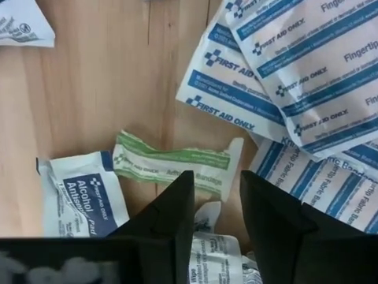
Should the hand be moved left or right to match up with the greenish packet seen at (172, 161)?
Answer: left
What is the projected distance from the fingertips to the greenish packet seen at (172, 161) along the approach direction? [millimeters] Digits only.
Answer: 9
